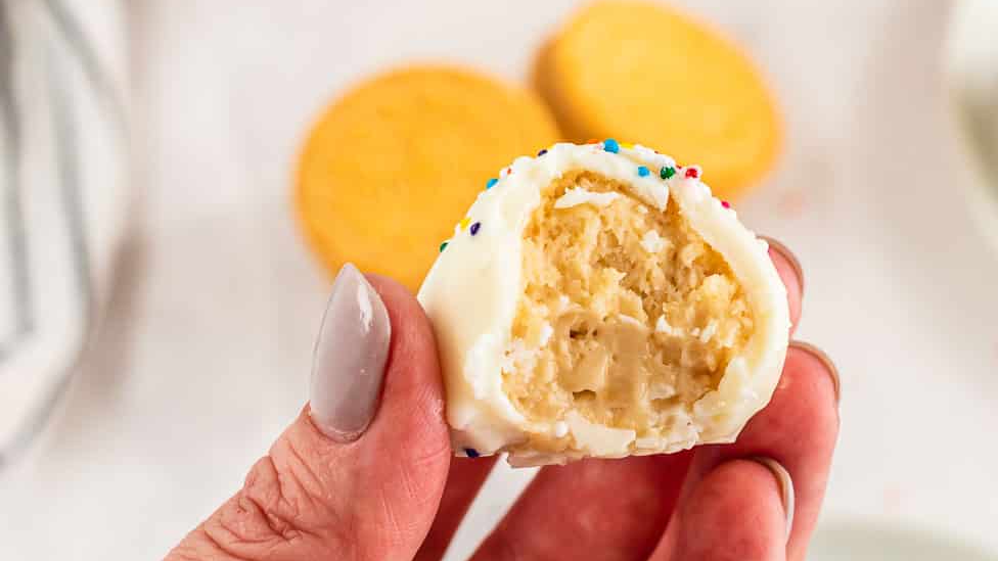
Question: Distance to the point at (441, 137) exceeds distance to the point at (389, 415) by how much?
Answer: 16.1 cm

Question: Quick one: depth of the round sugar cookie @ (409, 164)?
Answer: 48.8 cm

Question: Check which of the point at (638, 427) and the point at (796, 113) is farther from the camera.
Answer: the point at (796, 113)

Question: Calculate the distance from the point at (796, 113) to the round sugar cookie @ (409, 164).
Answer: 8.5 cm

